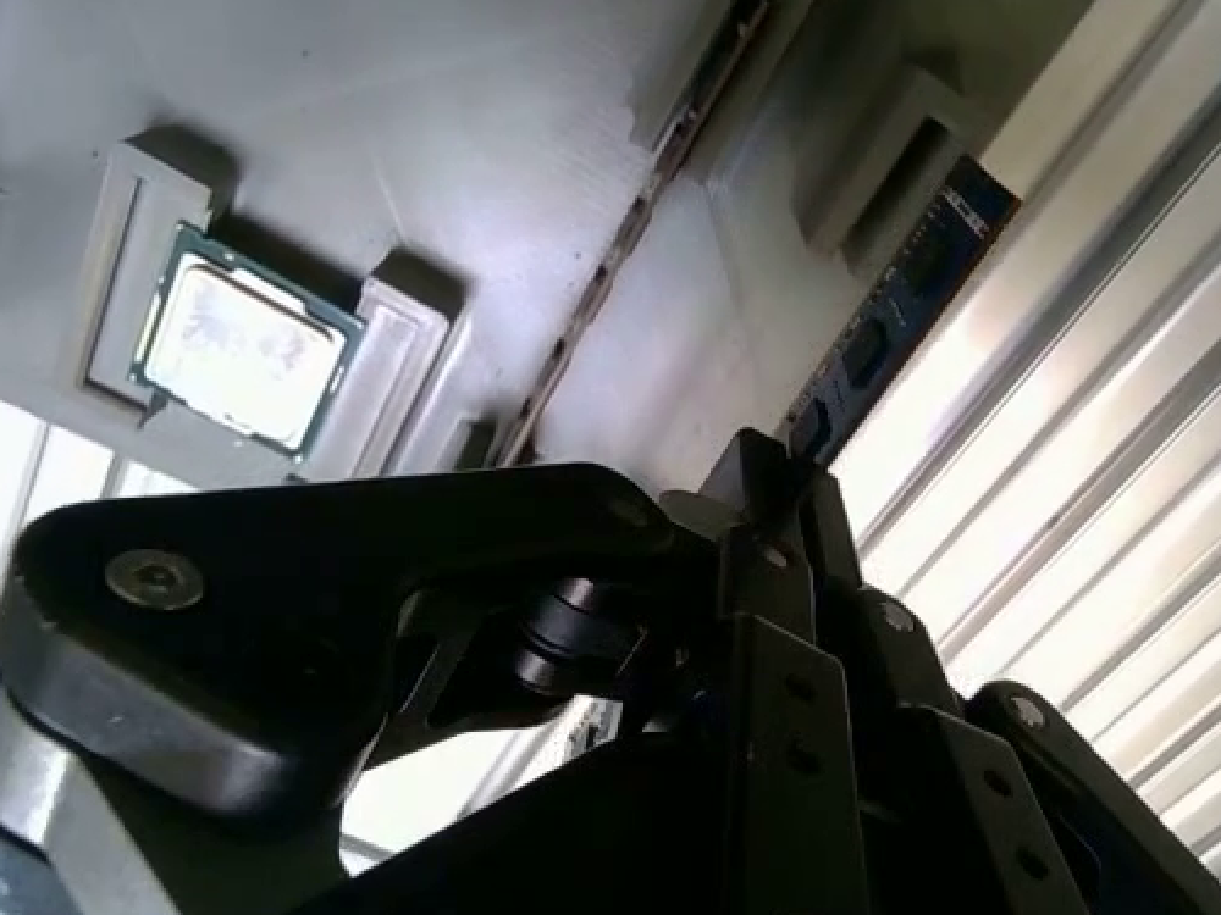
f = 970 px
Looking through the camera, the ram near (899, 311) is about 13.7cm away.
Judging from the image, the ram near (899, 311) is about 4.9cm long.
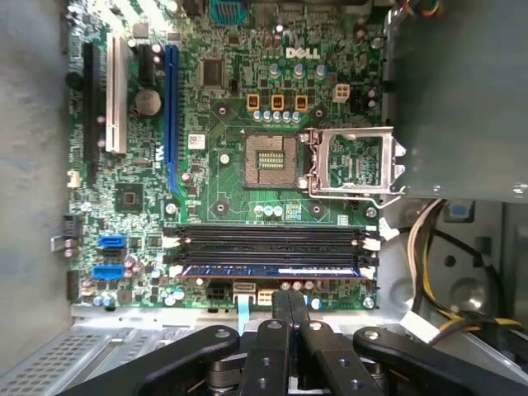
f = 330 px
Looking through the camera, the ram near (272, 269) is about 24.4cm away.
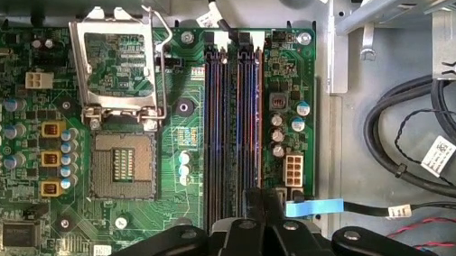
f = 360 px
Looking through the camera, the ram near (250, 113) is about 21.5cm away.
